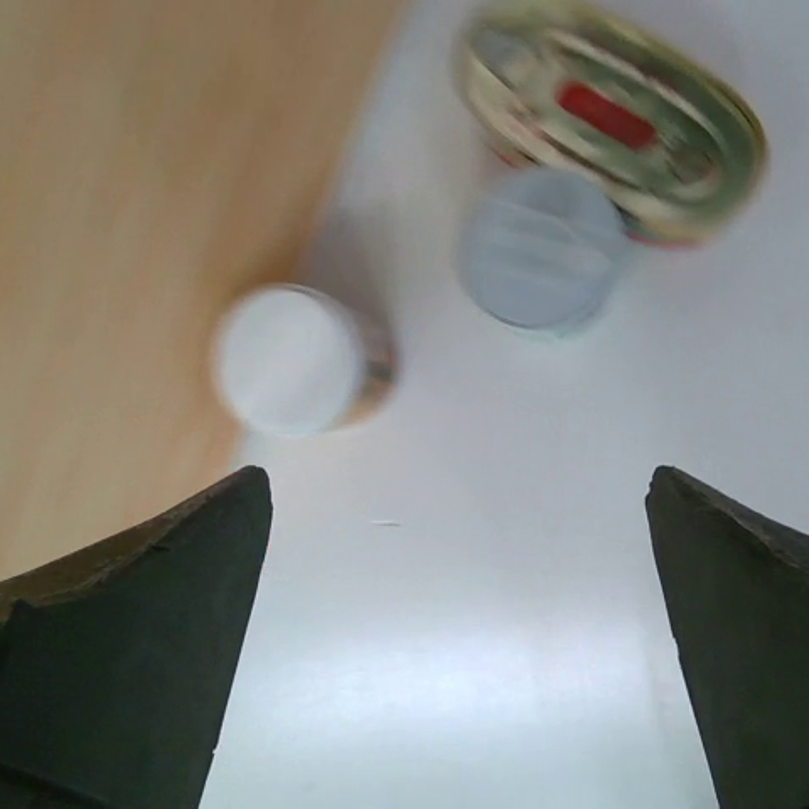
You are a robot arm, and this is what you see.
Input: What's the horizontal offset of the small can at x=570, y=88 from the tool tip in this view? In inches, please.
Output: right: 2
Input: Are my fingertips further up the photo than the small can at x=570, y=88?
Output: no
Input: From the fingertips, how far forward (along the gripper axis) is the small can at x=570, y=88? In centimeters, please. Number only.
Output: 21
